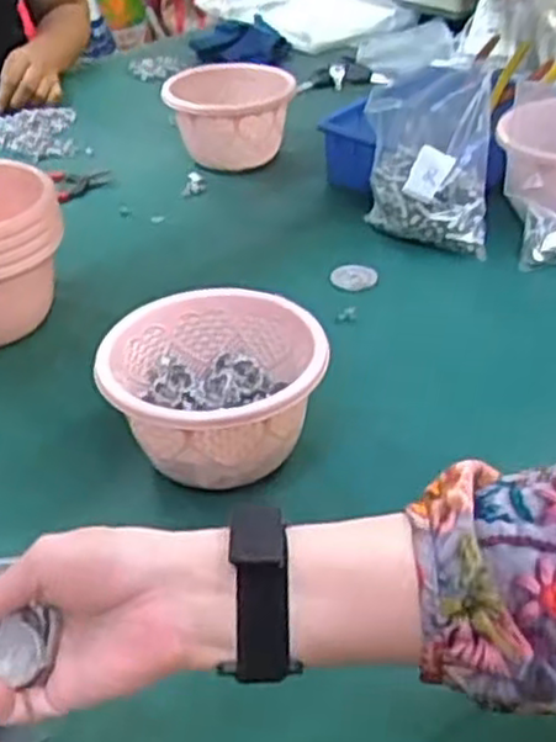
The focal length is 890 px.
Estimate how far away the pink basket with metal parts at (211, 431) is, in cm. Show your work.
Edges: (92, 366), (329, 366)
Real size ≈ 16.3 cm
Size in the image = 329 - 92 = 237 px
Distance from the camera = focal length · real size / size in the image = 890 · 16.3 / 237 = 61.2 cm
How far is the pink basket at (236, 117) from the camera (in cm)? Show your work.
Edges: (160, 96), (294, 96)
Real size ≈ 16.3 cm
Size in the image = 294 - 160 = 134 px
Distance from the camera = focal length · real size / size in the image = 890 · 16.3 / 134 = 108.3 cm
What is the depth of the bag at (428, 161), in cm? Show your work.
Edges: (432, 66), (429, 245)
Real size ≈ 17.4 cm
Size in the image = √((432 - 429)² + (245 - 66)²) = 179 px
Distance from the camera = focal length · real size / size in the image = 890 · 17.4 / 179 = 86.5 cm
